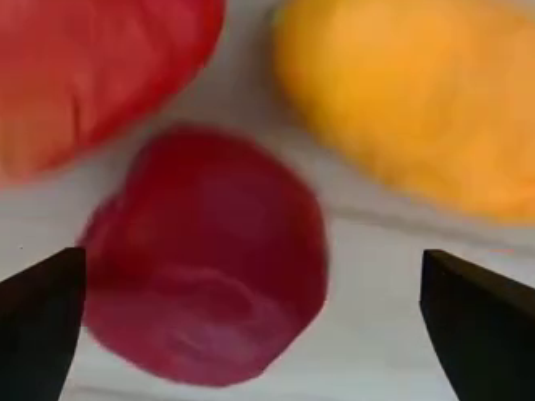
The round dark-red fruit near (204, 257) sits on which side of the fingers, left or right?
Left for the round dark-red fruit near (204, 257).
